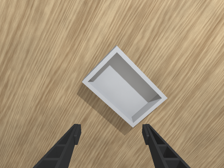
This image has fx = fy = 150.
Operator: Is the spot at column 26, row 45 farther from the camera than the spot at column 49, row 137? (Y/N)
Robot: N
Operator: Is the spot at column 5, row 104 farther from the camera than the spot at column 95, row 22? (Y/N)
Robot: Y
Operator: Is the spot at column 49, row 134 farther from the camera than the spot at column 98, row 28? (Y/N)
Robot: Y
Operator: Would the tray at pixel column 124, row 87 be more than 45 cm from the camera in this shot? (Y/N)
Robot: N
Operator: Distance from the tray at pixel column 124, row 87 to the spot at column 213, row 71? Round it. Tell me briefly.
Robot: 13 cm
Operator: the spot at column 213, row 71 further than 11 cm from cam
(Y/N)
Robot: Y
